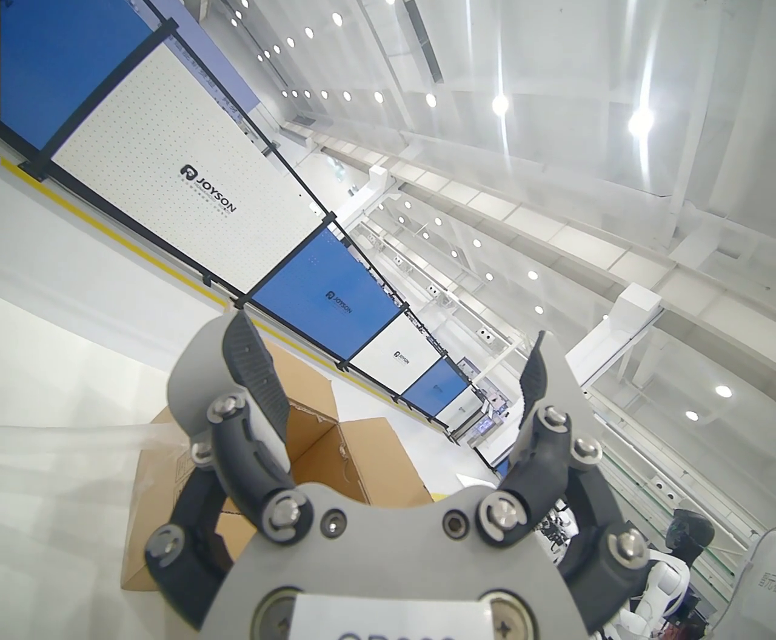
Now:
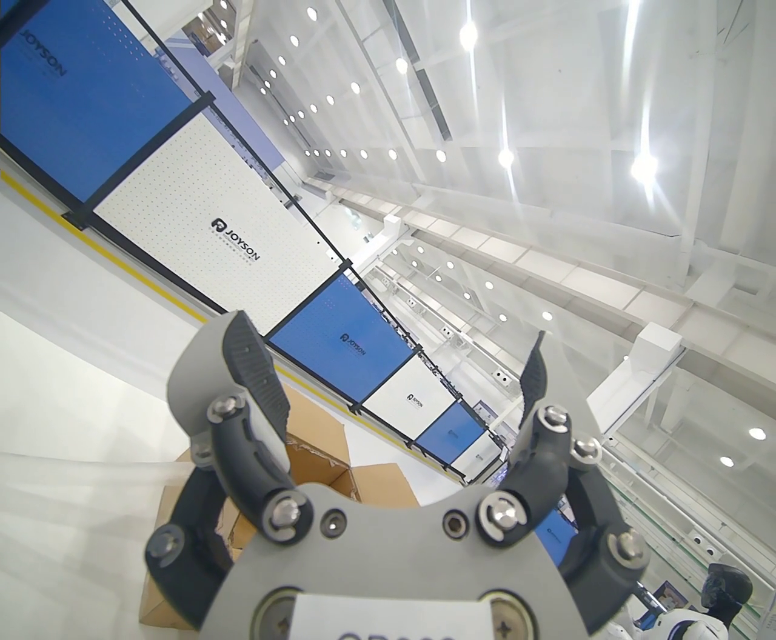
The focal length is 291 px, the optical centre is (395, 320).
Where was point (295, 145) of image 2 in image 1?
[271, 85]
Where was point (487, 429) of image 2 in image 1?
[470, 384]
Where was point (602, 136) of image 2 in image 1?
[600, 86]
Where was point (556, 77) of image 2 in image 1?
[556, 18]
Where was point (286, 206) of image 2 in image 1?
[264, 153]
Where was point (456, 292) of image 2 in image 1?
[444, 250]
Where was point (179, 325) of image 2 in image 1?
[150, 280]
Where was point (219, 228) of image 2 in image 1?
[189, 175]
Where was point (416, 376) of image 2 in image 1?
[402, 334]
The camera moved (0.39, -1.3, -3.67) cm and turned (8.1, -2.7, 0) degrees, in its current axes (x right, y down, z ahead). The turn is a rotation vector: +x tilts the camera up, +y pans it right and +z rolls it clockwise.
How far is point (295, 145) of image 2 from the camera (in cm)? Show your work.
In image 1: (271, 85)
Lens distortion: too large to triangulate
Depth ≈ 1450.7 cm
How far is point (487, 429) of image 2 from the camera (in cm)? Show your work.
In image 1: (470, 384)
Lens distortion: small
With the camera's turn undone = (470, 384) rotated by (-8.1, 2.7, 0) degrees = (488, 430)
Shift in x = 488 - 487 = 1 px, too small to triangulate
Depth ≈ 534.7 cm
